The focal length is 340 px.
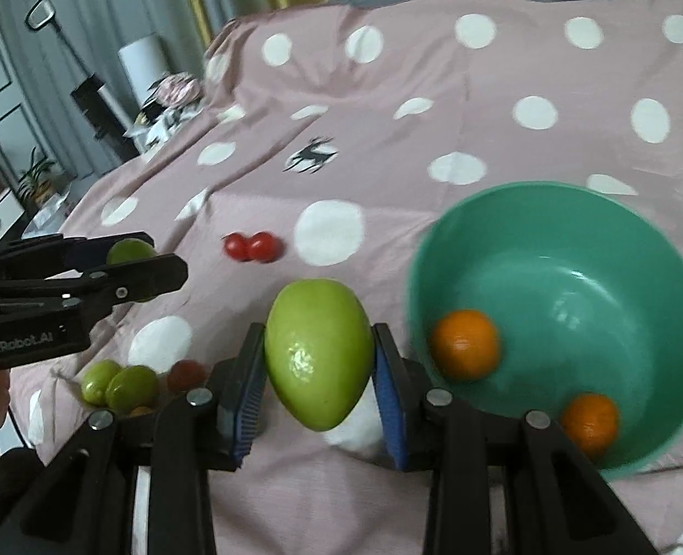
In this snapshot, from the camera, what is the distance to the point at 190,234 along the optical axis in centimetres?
35.2

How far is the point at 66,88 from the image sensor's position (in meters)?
1.201

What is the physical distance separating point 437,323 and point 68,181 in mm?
2609

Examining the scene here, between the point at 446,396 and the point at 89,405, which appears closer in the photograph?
the point at 446,396

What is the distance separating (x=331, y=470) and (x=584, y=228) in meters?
0.244

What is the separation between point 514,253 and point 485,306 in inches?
2.03

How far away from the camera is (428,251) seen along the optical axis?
0.201 m

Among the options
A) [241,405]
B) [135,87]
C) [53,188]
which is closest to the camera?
[241,405]

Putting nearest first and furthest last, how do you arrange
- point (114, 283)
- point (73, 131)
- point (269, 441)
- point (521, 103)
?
point (114, 283) < point (269, 441) < point (521, 103) < point (73, 131)

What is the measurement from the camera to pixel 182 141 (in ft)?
1.814

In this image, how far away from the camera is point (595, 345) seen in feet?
0.653

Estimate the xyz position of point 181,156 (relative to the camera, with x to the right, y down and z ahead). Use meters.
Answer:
(-0.290, -0.216, 0.535)

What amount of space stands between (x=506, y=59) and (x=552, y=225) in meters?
0.376

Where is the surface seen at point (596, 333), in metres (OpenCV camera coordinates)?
(0.197, 0.047, 0.204)

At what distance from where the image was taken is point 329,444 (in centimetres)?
19.0

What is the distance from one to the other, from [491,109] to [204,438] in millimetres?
536

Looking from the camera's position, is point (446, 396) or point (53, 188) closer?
point (446, 396)

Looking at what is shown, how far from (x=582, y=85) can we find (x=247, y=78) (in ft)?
2.118

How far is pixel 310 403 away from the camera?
9.5cm

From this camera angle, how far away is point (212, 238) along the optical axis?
35.4 cm

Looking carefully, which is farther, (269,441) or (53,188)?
(53,188)

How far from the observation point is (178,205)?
1.413 feet

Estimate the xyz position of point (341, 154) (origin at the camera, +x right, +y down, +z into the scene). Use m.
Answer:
(0.001, -0.165, 0.434)
